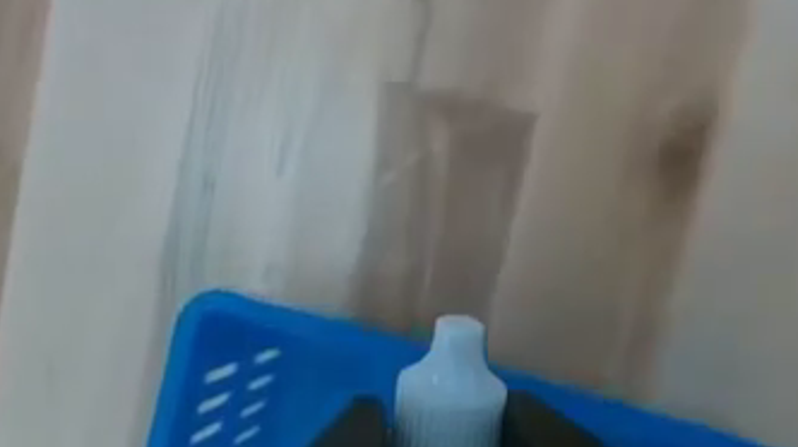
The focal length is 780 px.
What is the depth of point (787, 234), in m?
0.20
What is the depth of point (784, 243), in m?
0.20
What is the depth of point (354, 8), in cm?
20.2
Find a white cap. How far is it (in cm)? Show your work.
Location: (450, 392)
Endpoints: (394, 418), (499, 427)
Size in pixels = sqrt((499 - 394)^2 + (427 - 418)^2) = 105 px
Physical size ≈ 1.3 cm
Depth = focal length * physical size / size in pixels = 780 * 1.3 / 105 = 9.7 cm
